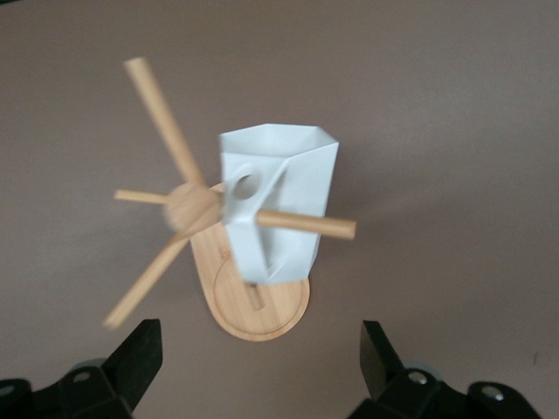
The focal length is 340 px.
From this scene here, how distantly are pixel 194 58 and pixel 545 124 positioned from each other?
50.6 cm

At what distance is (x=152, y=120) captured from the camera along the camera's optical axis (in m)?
0.443

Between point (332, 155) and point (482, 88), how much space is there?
0.381m

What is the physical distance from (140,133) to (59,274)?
212mm

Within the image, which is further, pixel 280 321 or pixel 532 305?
pixel 532 305

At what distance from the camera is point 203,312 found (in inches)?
17.93

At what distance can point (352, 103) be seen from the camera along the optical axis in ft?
1.521

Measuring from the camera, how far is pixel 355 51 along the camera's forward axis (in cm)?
46.2

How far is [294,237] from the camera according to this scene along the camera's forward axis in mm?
230

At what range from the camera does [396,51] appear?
1.531 feet

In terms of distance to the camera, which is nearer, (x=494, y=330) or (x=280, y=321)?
(x=280, y=321)

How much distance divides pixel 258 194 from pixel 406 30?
1.340 feet

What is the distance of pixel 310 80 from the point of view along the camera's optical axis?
0.458 meters

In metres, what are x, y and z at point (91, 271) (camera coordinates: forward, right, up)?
(0.442, -0.251, -0.076)

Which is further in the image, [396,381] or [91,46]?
[91,46]

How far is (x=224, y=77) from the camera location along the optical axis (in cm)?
44.9

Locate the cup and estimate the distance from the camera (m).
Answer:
(279, 201), 0.209 m

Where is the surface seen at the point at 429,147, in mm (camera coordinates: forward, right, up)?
(474, 207, 93)
